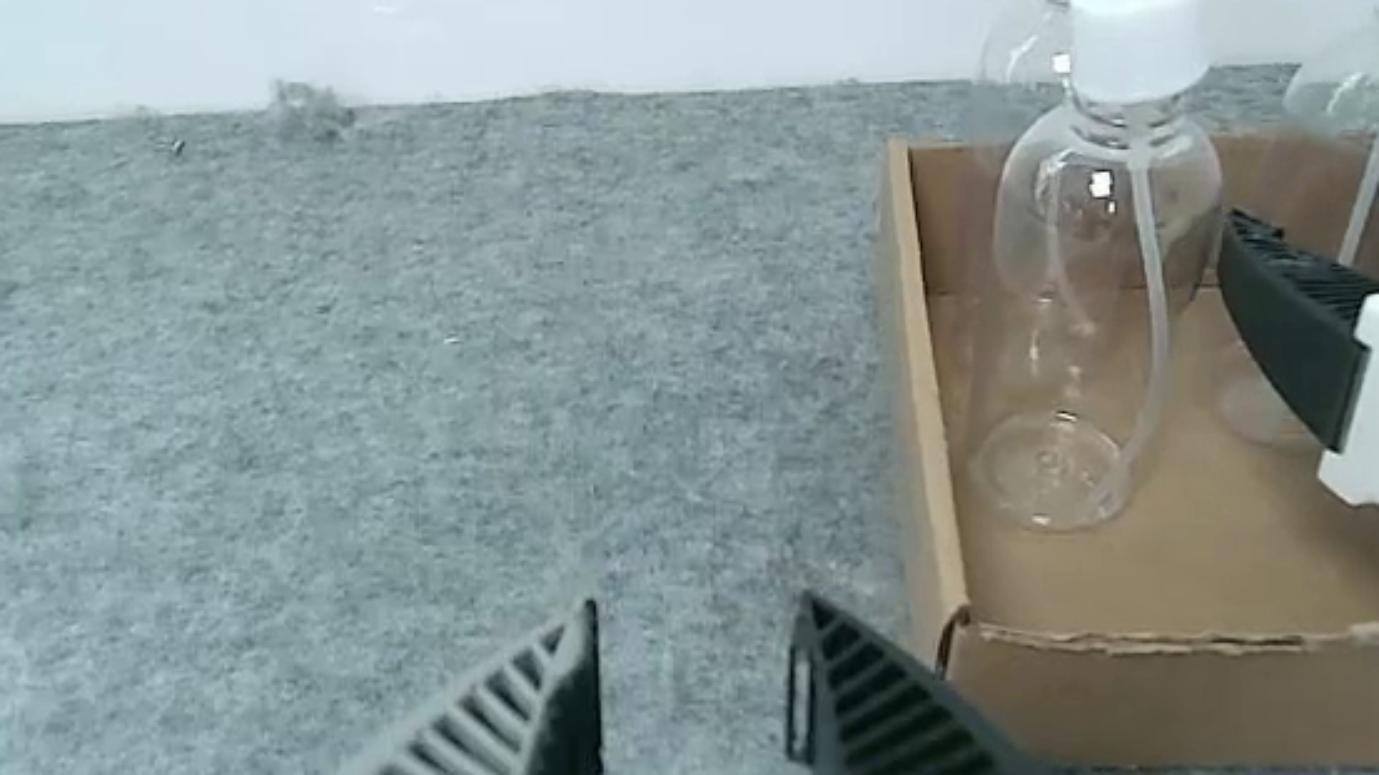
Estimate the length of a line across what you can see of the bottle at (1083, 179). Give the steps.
True span ≈ 4.5 cm
Opposite edges: (1009, 159), (1220, 218)
Apparent span = √((1220 − 1009)² + (218 − 159)²) = 219 px
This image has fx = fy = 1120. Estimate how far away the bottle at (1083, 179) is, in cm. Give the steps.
Distance from the camera = focal length × true span ÷ apparent span = 1120 × 4.5 ÷ 219 = 23.0 cm
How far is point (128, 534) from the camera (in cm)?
30.3
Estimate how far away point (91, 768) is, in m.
0.251
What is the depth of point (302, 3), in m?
0.444
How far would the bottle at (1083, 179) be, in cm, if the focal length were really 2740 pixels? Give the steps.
Distance from the camera = focal length × true span ÷ apparent span = 2740 × 4.5 ÷ 219 = 56.3 cm
